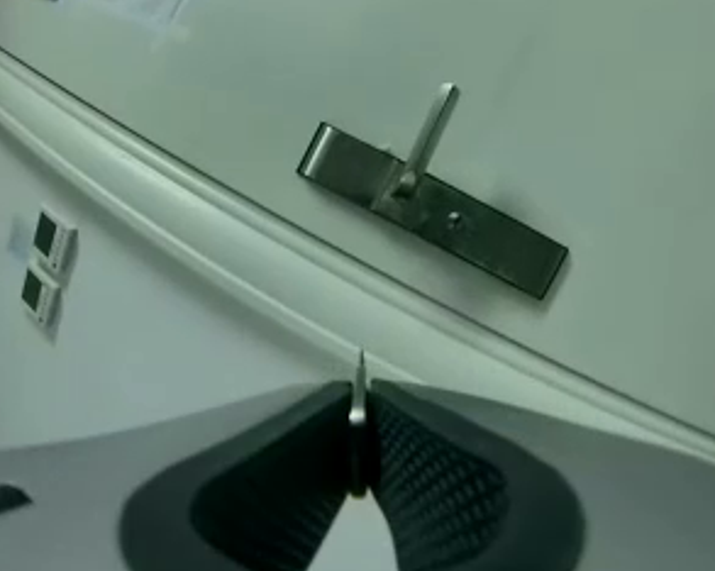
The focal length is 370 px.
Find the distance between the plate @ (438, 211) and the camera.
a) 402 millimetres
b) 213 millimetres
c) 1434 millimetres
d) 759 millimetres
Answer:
a
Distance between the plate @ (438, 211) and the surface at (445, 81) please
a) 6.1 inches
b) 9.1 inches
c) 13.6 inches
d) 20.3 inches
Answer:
a
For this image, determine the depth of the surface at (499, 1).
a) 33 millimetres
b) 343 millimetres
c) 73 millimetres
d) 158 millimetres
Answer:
b
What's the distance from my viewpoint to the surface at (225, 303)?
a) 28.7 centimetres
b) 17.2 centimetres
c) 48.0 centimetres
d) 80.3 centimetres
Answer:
c
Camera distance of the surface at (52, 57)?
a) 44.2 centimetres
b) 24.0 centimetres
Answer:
a
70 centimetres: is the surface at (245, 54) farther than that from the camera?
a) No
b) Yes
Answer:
a
